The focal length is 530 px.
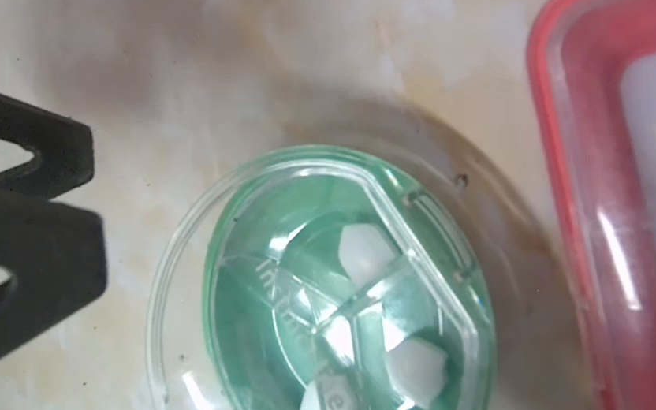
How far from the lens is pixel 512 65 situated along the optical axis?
11.6cm

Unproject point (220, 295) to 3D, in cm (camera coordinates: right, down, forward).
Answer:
(-2.8, 2.1, 13.8)

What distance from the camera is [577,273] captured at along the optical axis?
0.355ft

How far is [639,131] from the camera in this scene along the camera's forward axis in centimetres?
10.3

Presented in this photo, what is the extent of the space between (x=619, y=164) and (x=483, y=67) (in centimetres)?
3.4

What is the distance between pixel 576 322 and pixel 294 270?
0.213 feet

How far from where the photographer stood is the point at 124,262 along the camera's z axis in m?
0.183

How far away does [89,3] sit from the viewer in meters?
0.188

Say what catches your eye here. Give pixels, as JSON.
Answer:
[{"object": "clear lid", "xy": [399, 246]}]

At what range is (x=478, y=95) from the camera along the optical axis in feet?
0.392

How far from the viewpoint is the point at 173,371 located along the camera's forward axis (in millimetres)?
173

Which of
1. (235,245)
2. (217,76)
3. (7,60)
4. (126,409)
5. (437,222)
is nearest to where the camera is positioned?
(437,222)

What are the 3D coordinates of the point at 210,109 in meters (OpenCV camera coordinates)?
(-0.036, -0.027, 0.161)

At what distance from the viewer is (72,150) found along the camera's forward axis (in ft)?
0.479

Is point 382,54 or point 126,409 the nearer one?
point 382,54

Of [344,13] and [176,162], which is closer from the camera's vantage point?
[344,13]

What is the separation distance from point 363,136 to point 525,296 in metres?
0.052

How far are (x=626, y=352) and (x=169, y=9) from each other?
15.3 centimetres
